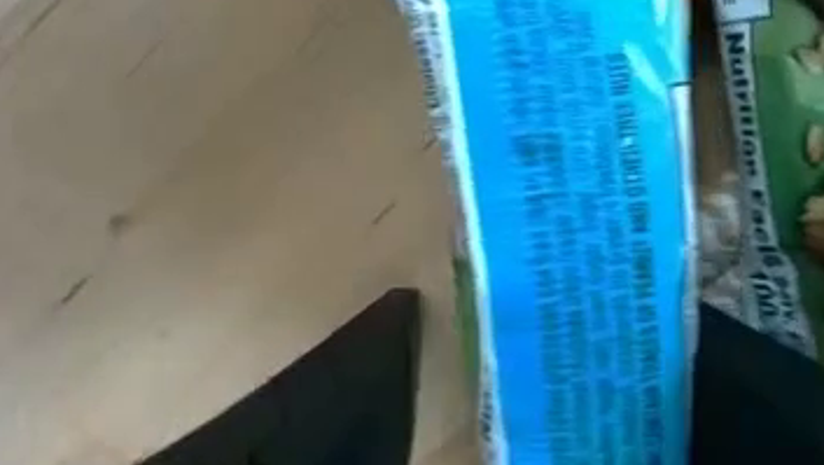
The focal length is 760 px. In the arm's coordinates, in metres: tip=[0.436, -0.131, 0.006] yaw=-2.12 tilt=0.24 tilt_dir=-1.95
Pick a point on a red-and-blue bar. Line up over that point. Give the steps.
Red-and-blue bar: at (552, 174)
Spot straight below the gripper: (554, 332)
Error right in the picture ~ -0.010 m
Error up in the picture ~ 0.032 m
Picture right, in the arm's axes = (cos(yaw), sin(yaw)) = (cos(-2.12), sin(-2.12)) = (-0.522, -0.853)
Picture up, in the arm's axes = (-sin(yaw), cos(yaw)) = (0.853, -0.522)
Move = error right * picture right + error up * picture up = -0.010 * (-0.522, -0.853) + 0.032 * (0.853, -0.522) = (0.033, -0.008) m
Target = tip + move = (0.436, -0.131) + (0.033, -0.008) = (0.469, -0.139) m
Length of the move = sqrt(0.033**2 + (-0.008)**2) = 0.034 m
Lined up before the move (within 0.02 m)? 0.034 >= 0.02, so no
